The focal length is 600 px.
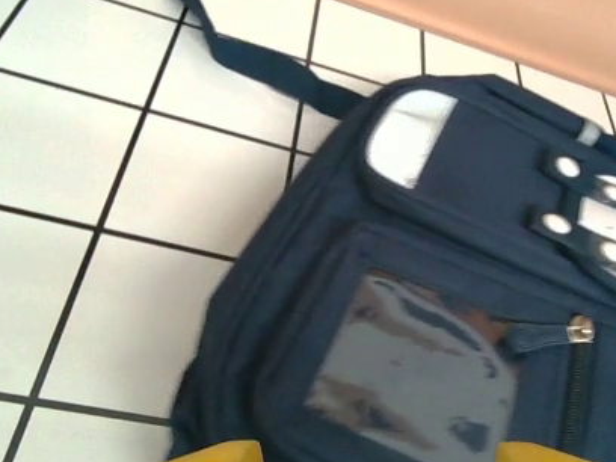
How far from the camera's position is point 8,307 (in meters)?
0.305

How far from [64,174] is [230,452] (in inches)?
12.12

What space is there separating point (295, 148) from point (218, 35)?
0.106 meters

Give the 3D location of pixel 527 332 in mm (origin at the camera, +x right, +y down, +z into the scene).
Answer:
(99, 46, 259)

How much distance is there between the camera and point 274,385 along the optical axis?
0.742 ft

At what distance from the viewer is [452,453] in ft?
0.724

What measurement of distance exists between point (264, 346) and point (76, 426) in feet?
0.342

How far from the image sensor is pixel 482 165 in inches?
13.11

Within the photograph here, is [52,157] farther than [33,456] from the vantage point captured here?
Yes

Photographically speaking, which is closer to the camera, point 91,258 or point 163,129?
point 91,258

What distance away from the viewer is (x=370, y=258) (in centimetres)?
27.3

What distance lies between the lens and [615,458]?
0.743 feet

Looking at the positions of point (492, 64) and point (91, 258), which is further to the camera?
point (492, 64)

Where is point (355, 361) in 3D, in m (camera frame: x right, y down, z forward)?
(0.019, 0.053, 0.239)

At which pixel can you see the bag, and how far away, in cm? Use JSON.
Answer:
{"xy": [465, 264], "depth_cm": 27.9}

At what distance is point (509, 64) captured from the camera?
0.560 meters

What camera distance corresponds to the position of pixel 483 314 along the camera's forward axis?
0.264 m

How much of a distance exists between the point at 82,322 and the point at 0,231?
6.8 cm
